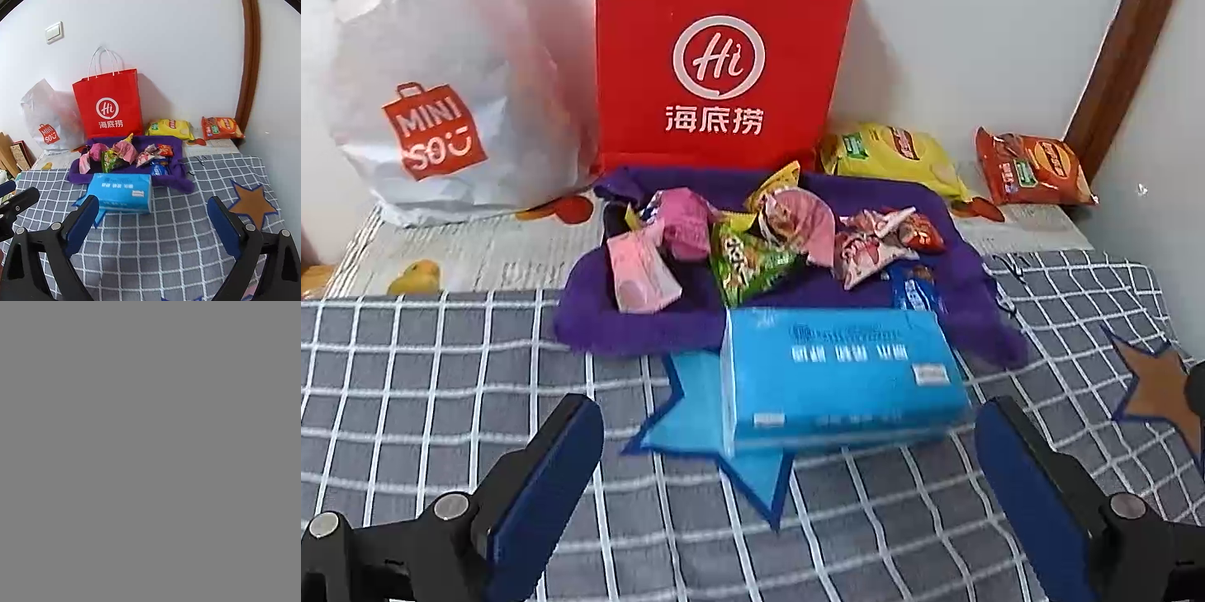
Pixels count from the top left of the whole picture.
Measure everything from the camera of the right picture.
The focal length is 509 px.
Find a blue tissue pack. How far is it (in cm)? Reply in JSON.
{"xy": [841, 383], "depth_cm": 30.2}
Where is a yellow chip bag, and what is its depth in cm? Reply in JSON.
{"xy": [894, 160], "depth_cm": 56.6}
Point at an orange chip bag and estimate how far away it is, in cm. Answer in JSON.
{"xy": [1034, 169], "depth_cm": 63.1}
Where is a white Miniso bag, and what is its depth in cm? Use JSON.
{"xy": [427, 86], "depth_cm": 32.5}
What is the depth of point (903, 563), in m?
0.266
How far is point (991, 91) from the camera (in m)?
0.637
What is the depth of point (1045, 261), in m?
0.523
